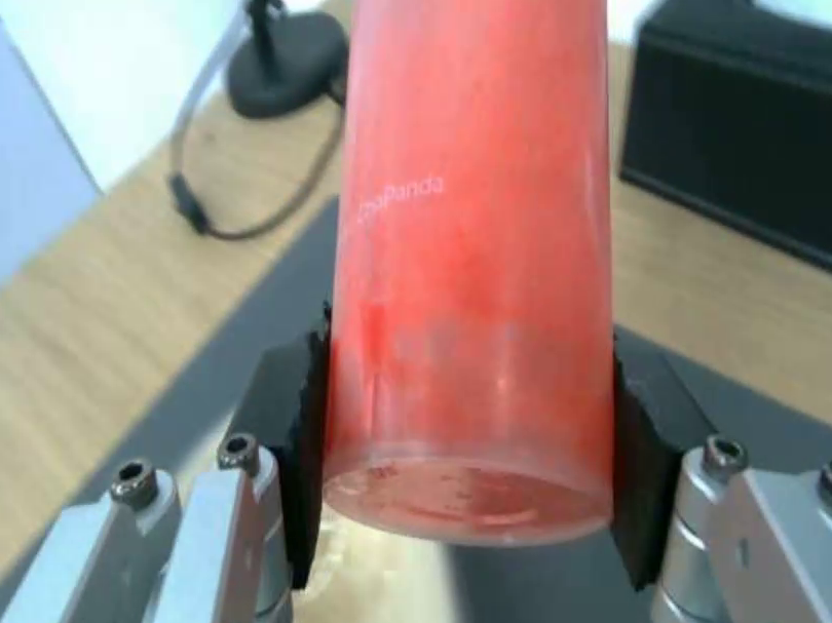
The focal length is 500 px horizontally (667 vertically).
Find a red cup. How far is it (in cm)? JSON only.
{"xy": [469, 401], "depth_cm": 8.9}
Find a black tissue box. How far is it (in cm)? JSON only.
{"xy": [764, 124], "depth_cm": 28.8}
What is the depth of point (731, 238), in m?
0.335
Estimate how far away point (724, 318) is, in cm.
30.6
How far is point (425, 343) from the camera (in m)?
0.092
